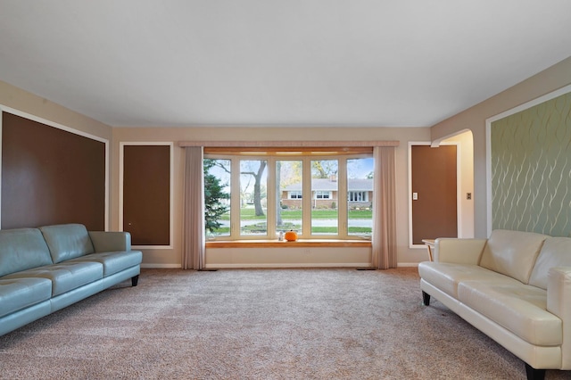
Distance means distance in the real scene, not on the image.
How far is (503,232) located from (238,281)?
11.3 feet

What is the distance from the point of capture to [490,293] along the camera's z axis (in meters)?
2.31

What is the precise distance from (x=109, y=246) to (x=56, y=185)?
1083mm

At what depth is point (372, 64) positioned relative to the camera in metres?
2.86

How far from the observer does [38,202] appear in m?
3.77

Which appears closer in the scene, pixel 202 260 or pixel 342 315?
pixel 342 315

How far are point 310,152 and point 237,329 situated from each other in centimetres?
346

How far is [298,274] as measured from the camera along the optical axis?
4.78m

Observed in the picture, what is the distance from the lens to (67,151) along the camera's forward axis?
4.21 meters

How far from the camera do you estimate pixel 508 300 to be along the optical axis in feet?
7.05

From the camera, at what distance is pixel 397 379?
2.01 m

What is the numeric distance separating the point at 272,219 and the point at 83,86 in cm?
355

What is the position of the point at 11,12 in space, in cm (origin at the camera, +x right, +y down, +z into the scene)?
(-191, -124, 204)

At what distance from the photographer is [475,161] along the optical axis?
4.10 meters

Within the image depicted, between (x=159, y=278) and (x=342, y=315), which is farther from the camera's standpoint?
(x=159, y=278)

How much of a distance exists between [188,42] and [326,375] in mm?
2785

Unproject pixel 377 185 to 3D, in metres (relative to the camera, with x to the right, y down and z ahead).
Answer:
(1.63, -0.09, 5.18)

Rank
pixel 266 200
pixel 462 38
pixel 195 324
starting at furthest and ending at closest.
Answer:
1. pixel 266 200
2. pixel 195 324
3. pixel 462 38

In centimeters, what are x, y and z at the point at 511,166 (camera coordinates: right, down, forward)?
(264, -28, 343)

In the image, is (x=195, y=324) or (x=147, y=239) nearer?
(x=195, y=324)

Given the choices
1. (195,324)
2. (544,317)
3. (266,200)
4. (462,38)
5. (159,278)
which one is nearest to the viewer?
(544,317)

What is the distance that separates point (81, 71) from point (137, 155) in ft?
7.83

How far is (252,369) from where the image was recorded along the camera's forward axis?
2117 millimetres
